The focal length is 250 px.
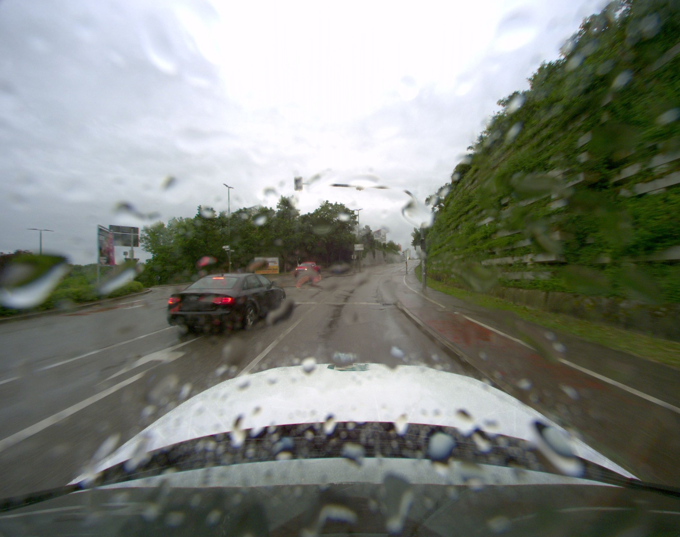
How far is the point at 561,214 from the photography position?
7.52 metres

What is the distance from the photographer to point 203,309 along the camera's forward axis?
211 inches

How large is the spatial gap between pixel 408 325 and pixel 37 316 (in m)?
11.8

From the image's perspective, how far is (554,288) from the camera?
7209 millimetres

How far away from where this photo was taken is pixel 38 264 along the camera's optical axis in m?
28.1

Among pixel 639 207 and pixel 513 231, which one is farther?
pixel 513 231

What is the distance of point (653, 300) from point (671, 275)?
52 cm

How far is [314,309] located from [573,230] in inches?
332

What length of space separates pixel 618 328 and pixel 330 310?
7353 millimetres

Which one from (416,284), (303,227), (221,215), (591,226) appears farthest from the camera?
(303,227)

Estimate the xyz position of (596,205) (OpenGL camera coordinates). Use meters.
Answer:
(7.20, 1.72, -7.27)

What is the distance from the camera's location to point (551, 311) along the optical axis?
23.2 ft

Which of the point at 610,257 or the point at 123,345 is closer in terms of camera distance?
the point at 123,345

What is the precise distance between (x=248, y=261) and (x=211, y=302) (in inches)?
1411

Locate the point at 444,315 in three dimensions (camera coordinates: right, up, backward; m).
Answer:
(2.77, -1.35, -7.09)

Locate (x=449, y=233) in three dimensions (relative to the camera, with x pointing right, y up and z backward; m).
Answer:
(7.70, 2.44, -18.70)

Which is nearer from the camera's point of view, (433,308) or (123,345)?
(123,345)

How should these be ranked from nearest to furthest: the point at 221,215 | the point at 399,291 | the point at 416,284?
the point at 399,291 → the point at 416,284 → the point at 221,215

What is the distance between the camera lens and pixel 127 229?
18370mm

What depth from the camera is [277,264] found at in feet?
135

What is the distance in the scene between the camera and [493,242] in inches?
431

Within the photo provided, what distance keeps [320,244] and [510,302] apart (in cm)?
3821

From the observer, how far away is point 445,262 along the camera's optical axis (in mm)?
18123
